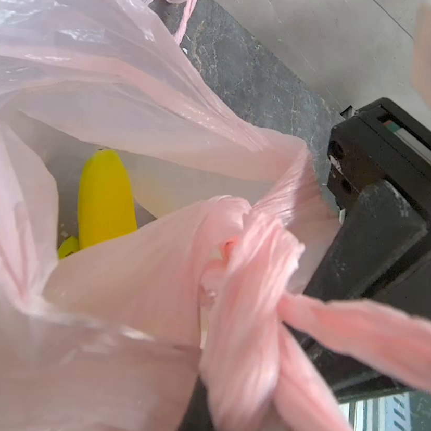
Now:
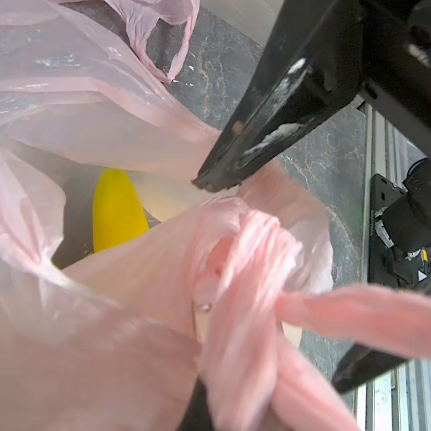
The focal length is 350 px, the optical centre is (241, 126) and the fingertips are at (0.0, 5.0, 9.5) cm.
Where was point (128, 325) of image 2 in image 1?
[124, 341]
